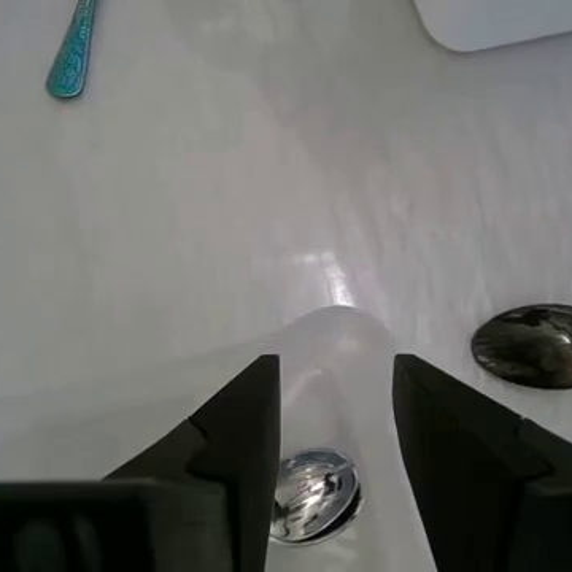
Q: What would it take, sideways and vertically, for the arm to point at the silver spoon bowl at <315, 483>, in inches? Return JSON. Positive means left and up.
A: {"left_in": 0.0, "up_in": -3.7}
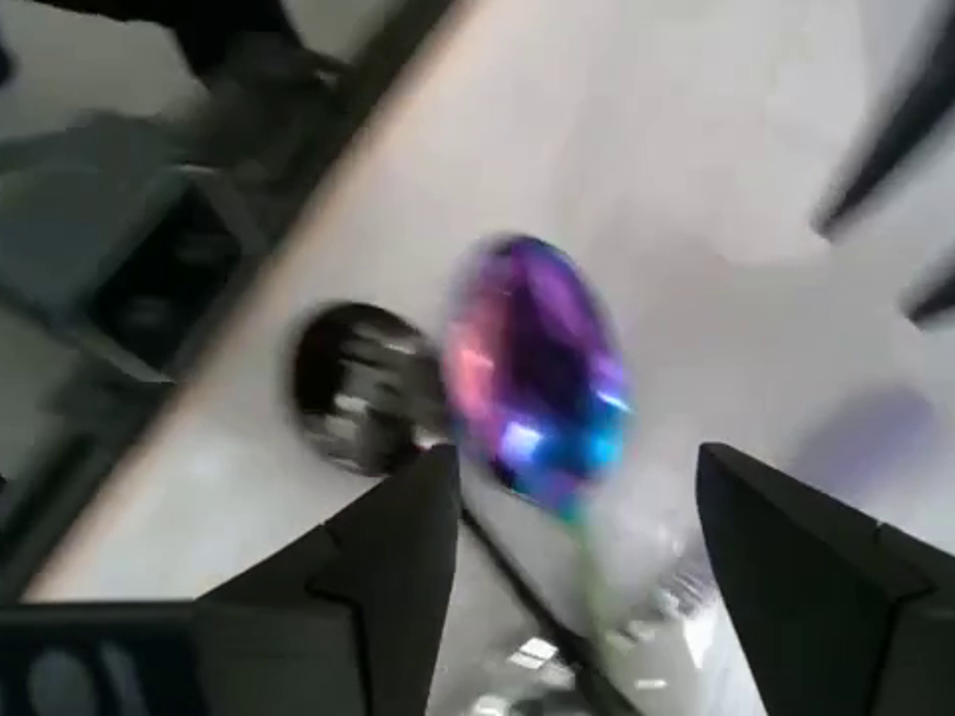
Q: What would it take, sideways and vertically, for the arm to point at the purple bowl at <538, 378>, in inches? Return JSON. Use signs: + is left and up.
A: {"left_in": 0.3, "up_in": 0.4}
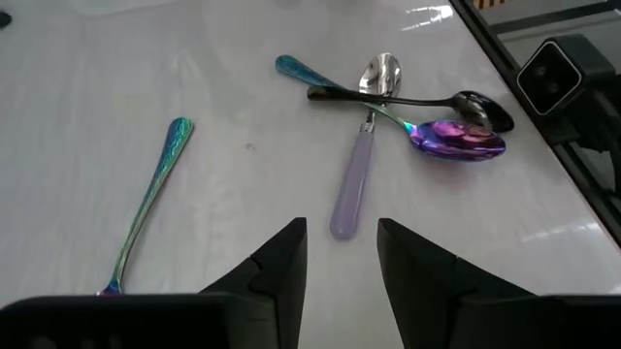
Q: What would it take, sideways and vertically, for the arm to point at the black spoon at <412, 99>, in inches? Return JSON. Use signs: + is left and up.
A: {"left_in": -3.1, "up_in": 1.0}
